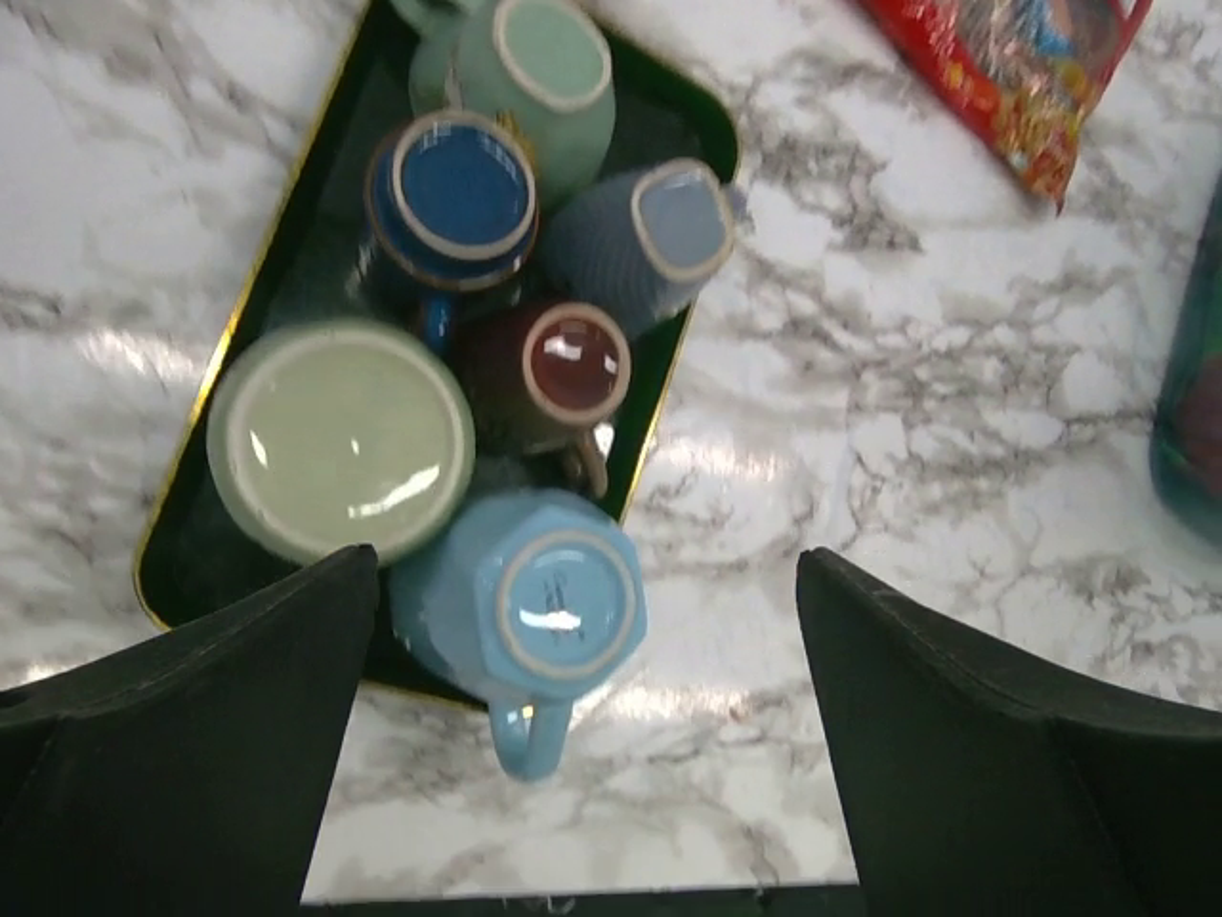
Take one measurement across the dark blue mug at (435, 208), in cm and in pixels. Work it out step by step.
Physical size ≈ 6.2 cm
Edge pixels: (376, 151), (509, 280)
Size in the image = √((509 − 376)² + (280 − 151)²) = 185 px
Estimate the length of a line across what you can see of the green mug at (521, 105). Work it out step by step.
Physical size ≈ 8.7 cm
Edge pixels: (413, 105), (615, 105)
Size in the image = 615 − 413 = 202 px
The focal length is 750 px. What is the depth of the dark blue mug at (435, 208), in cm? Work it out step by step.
Depth = focal length × physical size / size in the image = 750 × 6.2 / 185 = 25.1 cm
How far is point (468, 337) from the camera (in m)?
0.300
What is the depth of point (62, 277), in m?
0.281
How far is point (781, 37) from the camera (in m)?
0.412
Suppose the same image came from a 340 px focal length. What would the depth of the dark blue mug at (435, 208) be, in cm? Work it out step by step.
Depth = focal length × physical size / size in the image = 340 × 6.2 / 185 = 11.4 cm
